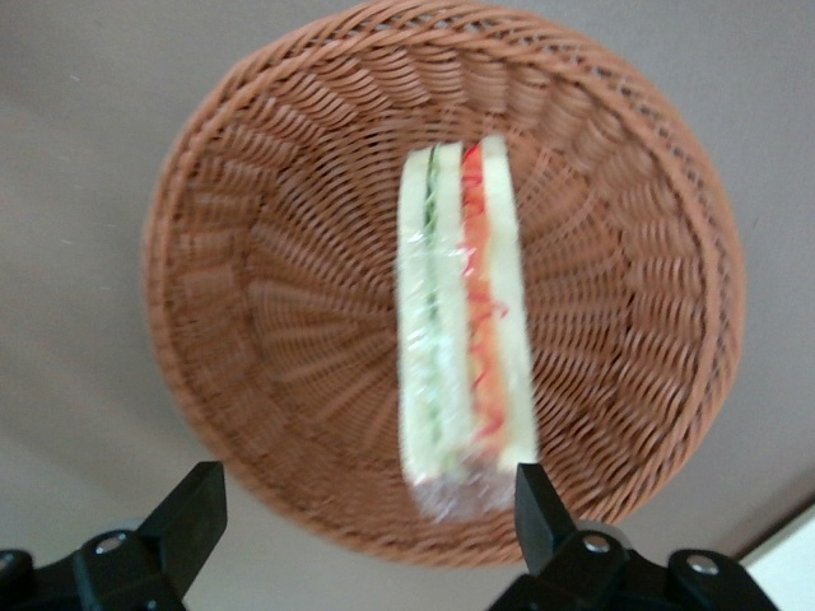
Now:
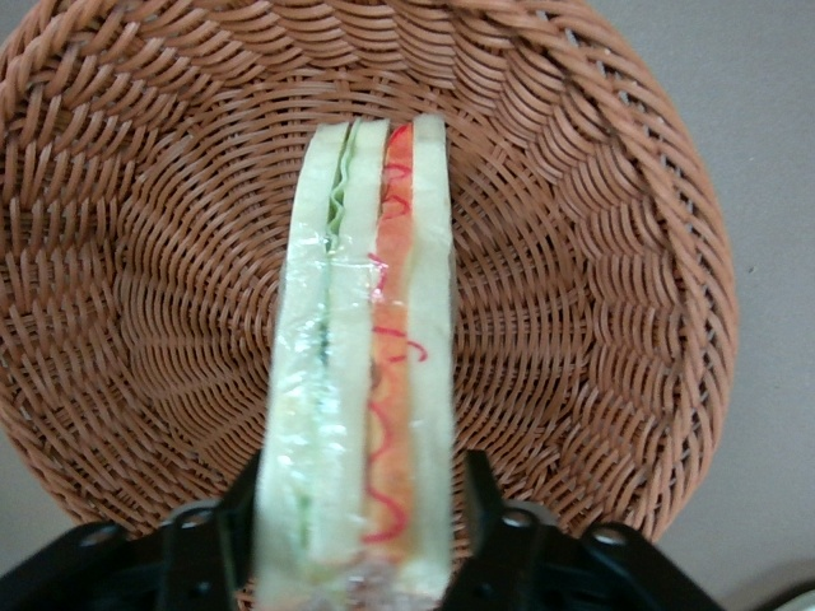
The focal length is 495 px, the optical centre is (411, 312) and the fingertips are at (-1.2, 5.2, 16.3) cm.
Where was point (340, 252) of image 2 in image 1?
[437, 245]
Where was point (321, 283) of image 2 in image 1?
[426, 268]
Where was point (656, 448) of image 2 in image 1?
[692, 369]
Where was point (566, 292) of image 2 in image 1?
[607, 257]
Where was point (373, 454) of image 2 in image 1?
[477, 380]
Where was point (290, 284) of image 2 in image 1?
[404, 271]
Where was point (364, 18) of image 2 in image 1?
[437, 72]
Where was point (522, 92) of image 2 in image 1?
[560, 112]
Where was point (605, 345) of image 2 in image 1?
[643, 296]
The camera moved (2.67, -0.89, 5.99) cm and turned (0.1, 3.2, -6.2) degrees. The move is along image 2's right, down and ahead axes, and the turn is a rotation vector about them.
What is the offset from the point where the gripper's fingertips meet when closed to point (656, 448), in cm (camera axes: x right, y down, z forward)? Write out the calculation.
Same point in image 1: (692, 369)
Lens distortion: small
Corrected for the turn = (692, 369) rotated by (-0.1, -3.2, 6.2) degrees = (649, 396)
Shift in y = 396 - 448 = -52 px
Pixels from centre = 396 - 312 = 84 px
Depth = (focal length * move down - pixels from centre * move ahead) / shift = (495 * (-0.89) - 84 * 5.99) / (-52) = (-440.55 - 503.16) / (-52) = -943.71 / (-52) = 18.1 cm
Right of the camera = (x - centre x) * depth / focal length = (656 - 411) * 18.1 / 495 = 9.0 cm
Down from the camera = (y - centre y) * depth / focal length = (448 - 312) * 18.1 / 495 = 5.0 cm
From the fingertips = (right, down, depth) - fingertips = (9.0, 5.0, 18.1) - (-1.2, 5.2, 16.3) = (10.2, -0.2, 1.8) cm
Would closing now pinch that exact spot? no
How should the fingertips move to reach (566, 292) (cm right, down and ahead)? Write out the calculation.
Same point in image 1: (607, 257)
Lens distortion: small, but the point shifts too little to triangulate reliably
Depth ≈ 20.5 cm
Right of the camera = (x - centre x) * depth / focal length = (566 - 411) * 20.5 / 495 = 6.4 cm
Down from the camera = (y - centre y) * depth / focal length = (292 - 312) * 20.5 / 495 = -0.8 cm
From the fingertips = (right, down, depth) - fingertips = (6.4, -0.8, 20.5) - (-1.2, 5.2, 16.3) = (7.6, -6.0, 4.2) cm
Would closing now pinch that exact spot? no
